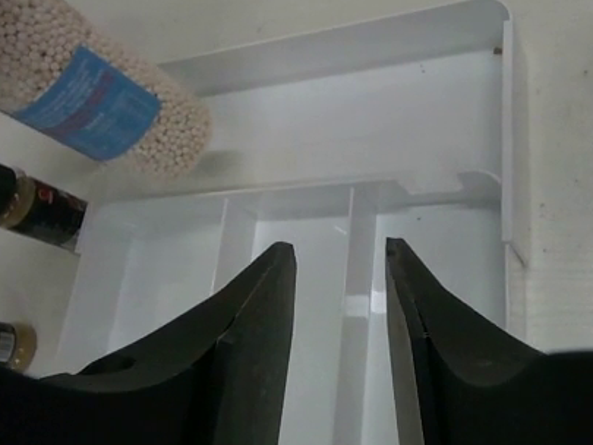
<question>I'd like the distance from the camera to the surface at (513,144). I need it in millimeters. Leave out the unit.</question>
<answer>253</answer>
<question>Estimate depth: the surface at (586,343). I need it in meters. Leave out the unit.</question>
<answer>0.251</answer>
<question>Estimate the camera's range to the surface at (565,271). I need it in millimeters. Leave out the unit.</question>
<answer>264</answer>
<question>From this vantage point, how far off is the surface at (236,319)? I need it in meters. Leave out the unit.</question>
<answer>0.095</answer>
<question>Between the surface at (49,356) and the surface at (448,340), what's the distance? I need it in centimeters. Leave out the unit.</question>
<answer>39.4</answer>
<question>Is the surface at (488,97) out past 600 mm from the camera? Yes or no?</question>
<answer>no</answer>
